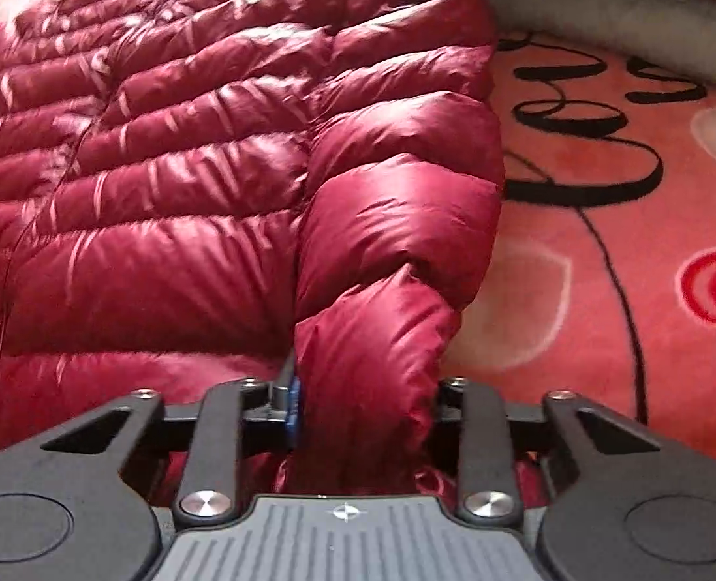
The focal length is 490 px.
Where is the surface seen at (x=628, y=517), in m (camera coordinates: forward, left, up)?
(0.052, -0.035, -0.031)

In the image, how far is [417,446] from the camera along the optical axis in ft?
0.298

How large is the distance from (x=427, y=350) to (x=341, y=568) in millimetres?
54

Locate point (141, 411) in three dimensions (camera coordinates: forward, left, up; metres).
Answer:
(0.083, 0.040, -0.023)

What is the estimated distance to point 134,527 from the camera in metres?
0.052

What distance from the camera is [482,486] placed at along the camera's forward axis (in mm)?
64

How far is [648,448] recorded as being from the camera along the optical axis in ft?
0.226

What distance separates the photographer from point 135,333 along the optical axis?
0.163 meters

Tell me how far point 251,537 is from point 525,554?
33 millimetres

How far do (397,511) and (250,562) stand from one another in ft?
0.067

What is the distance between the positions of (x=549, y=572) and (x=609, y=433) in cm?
3.9

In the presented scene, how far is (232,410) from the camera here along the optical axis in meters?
0.086

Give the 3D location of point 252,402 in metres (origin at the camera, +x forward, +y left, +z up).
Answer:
(0.097, 0.022, -0.023)

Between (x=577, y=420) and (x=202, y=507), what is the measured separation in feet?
0.208

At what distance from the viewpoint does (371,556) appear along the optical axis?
2.03 inches

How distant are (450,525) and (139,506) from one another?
0.041 m

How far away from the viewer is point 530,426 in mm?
85

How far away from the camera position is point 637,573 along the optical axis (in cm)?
4.2
